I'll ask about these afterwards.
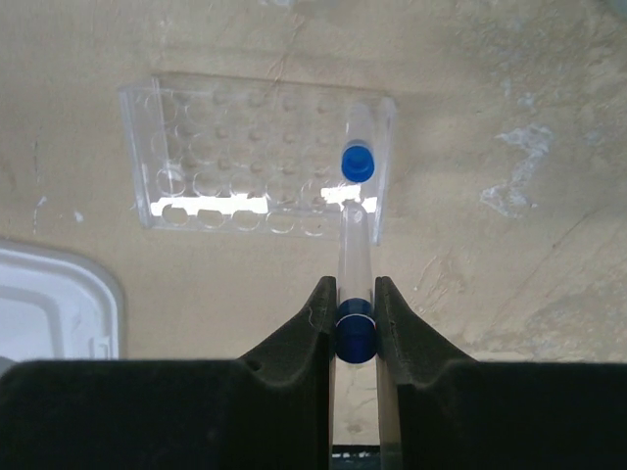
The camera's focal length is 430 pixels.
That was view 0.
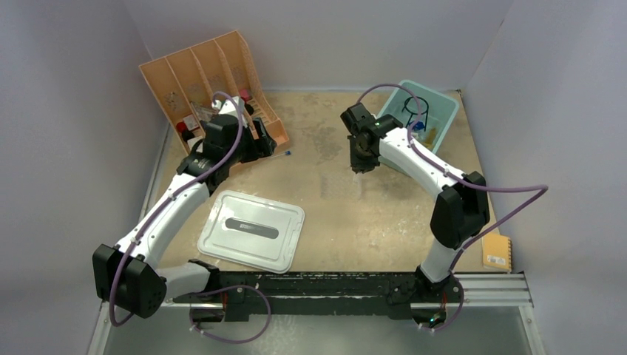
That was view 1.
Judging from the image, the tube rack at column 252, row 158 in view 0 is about 15.2 centimetres long.
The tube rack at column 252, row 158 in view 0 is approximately 9.3 centimetres in width.
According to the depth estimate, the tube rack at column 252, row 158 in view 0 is 24.9 centimetres from the camera.
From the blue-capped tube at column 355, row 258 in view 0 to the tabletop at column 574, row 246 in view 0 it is 19.9 centimetres.
